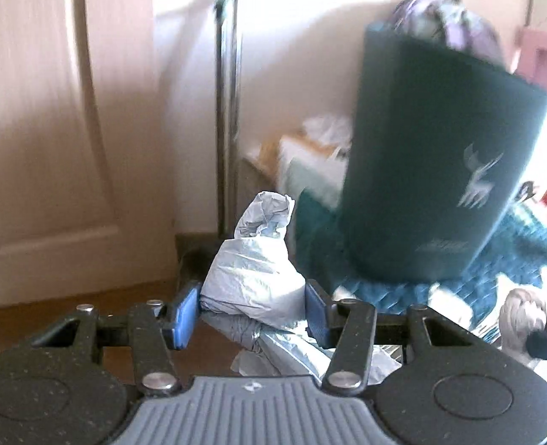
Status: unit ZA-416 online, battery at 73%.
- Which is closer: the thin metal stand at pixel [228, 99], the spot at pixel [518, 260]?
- the spot at pixel [518, 260]
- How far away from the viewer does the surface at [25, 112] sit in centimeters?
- 43.5 centimeters
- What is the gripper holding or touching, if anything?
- A crumpled white paper or tissue.
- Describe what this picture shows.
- A black gripper with blue pads holds a crumpled white wad above a floor, near a large dark teal container, a shiny metal pole and a pale panel.
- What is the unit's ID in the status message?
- The unit's ID is ZA-416.
